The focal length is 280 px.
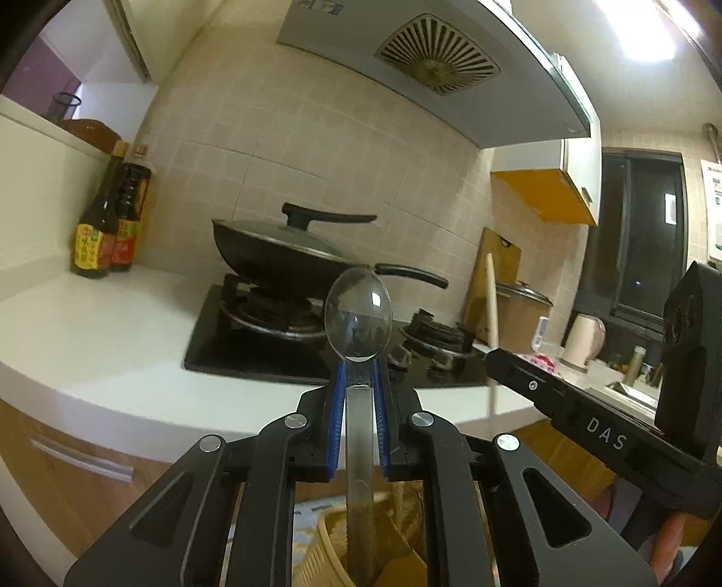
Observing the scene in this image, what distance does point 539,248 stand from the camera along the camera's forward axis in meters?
1.28

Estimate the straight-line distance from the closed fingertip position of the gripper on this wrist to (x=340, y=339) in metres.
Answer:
0.02

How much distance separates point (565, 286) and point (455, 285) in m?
0.71

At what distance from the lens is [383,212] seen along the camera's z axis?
861 mm

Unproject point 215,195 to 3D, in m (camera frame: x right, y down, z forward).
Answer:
(-0.391, -0.278, 0.633)

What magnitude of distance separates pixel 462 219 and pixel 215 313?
935mm

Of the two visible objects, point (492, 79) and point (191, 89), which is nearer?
point (191, 89)

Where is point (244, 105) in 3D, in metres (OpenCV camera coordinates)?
(-0.329, -0.545, 0.590)

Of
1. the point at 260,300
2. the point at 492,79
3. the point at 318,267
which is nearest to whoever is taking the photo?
the point at 318,267

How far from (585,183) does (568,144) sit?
0.705 feet

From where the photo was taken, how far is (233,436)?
0.19 meters

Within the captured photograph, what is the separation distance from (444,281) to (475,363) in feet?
0.67

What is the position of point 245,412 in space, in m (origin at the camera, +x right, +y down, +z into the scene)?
(-0.104, 0.101, 0.219)

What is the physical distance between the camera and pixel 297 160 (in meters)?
0.70

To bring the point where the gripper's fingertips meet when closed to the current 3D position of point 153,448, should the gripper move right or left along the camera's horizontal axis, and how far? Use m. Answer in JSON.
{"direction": "left", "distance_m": 0.176}

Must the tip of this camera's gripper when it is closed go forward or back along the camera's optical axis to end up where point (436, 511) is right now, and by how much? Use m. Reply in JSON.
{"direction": "back", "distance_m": 0.086}

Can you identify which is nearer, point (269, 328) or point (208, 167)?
point (269, 328)

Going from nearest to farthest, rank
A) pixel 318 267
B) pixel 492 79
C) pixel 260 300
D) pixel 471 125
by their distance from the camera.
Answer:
pixel 318 267 < pixel 260 300 < pixel 492 79 < pixel 471 125

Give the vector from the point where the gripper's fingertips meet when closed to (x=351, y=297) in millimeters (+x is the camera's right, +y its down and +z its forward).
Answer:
(-5, -36, 19)

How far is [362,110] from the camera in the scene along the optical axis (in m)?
0.74

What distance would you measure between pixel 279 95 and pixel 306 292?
24.54 inches

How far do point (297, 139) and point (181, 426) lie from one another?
0.76 meters

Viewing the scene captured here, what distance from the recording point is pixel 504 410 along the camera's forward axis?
1.231 ft

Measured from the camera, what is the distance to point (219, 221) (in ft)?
1.33

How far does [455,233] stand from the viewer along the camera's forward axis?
1007 millimetres

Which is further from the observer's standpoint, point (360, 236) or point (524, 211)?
point (524, 211)

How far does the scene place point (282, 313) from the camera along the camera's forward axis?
46.9 centimetres
